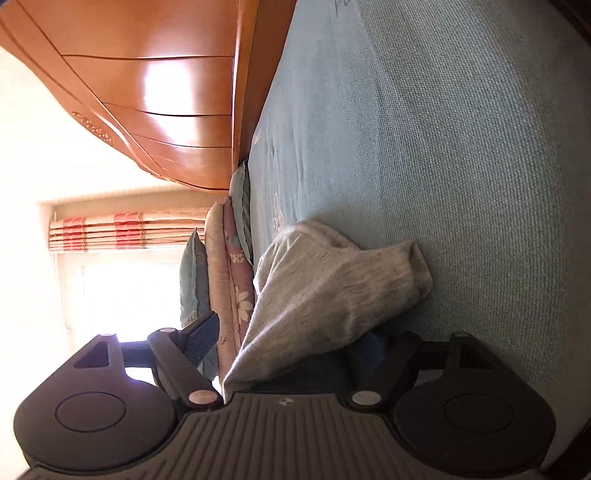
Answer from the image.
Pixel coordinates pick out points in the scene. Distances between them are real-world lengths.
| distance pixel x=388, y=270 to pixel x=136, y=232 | 2635mm |
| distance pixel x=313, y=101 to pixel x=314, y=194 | 80mm |
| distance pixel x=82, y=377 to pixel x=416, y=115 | 146mm |
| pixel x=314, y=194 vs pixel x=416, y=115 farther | pixel x=314, y=194 |
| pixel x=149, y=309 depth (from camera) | 2487mm |
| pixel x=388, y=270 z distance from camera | 103mm |
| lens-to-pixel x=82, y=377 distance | 49mm |
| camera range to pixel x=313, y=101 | 208mm |
